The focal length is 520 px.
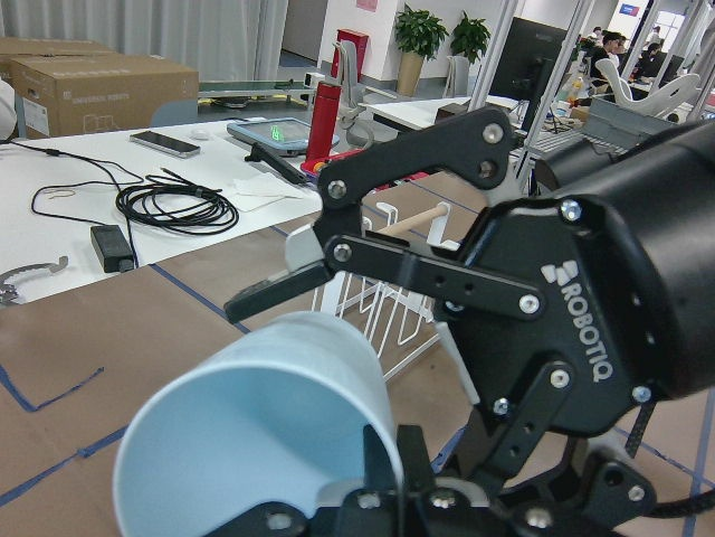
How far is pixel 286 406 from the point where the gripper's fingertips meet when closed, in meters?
0.061

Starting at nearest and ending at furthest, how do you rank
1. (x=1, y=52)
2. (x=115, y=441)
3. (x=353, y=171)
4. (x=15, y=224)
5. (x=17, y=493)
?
(x=353, y=171), (x=17, y=493), (x=115, y=441), (x=15, y=224), (x=1, y=52)

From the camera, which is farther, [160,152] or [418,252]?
[160,152]

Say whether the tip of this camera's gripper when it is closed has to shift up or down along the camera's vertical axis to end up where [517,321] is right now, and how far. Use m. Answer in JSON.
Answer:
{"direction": "up", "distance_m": 0.042}

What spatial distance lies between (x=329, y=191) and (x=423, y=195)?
1090 mm

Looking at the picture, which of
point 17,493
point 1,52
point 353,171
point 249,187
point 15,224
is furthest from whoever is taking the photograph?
point 1,52

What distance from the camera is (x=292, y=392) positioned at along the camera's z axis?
0.205m

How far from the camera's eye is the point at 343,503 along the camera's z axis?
11.3cm

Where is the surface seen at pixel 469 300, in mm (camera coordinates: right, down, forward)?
(32, 9, 151)

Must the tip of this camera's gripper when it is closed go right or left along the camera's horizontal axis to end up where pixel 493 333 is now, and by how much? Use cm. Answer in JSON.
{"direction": "right", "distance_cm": 2.8}

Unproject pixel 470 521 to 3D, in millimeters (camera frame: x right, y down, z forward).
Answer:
(23, 51, 106)

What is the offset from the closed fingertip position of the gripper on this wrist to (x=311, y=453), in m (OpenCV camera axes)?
(-0.031, 0.013, 0.040)

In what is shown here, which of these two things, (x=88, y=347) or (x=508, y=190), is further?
(x=88, y=347)

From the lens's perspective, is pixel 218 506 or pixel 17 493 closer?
pixel 218 506

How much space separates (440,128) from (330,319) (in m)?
0.089

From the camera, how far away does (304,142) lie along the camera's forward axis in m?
1.469

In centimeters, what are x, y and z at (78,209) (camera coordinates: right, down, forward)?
(-52.6, -11.4, 96.8)

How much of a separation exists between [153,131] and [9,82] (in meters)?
1.871

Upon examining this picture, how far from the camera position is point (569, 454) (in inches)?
7.09

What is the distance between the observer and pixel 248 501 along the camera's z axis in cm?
17.5

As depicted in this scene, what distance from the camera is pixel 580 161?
183 millimetres

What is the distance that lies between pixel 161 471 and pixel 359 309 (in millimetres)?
597

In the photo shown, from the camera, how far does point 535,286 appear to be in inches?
5.89

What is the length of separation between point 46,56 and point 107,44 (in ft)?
2.560

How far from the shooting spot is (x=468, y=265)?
0.154 m

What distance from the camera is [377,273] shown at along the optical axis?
15.5 cm

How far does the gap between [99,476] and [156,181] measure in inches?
31.05
